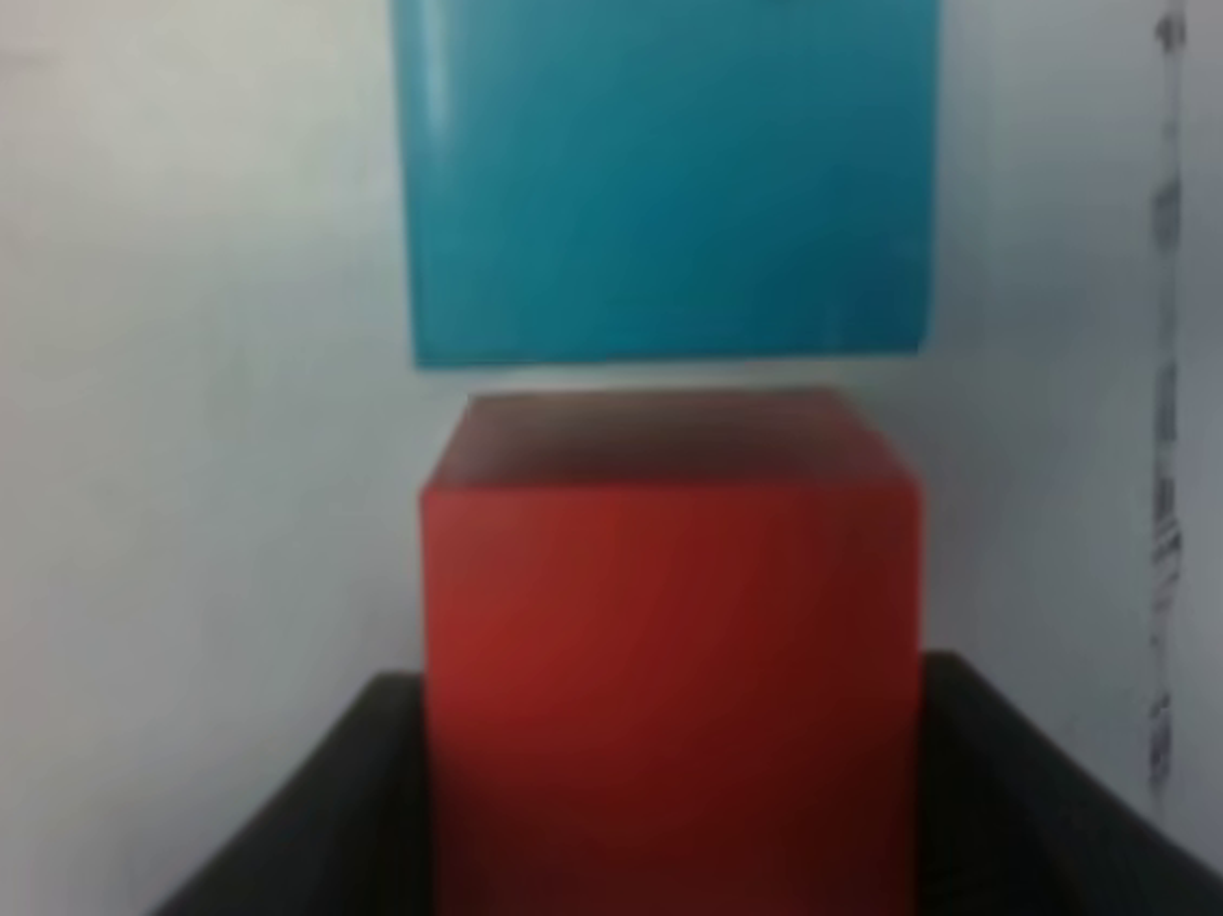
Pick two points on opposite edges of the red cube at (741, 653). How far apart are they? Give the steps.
Physical size ≈ 3.8 cm
Edge pixels: (427, 653), (916, 653)
Size in pixels = 916 - 427 = 489 px
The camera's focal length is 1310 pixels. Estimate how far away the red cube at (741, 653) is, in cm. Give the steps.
Depth = focal length × physical size / size in pixels = 1310 × 3.8 / 489 = 10.2 cm
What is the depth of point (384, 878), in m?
0.101
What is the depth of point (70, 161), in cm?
13.0
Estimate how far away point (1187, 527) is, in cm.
14.4
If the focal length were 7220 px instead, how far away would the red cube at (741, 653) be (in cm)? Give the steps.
Depth = focal length × physical size / size in pixels = 7220 × 3.8 / 489 = 56.1 cm
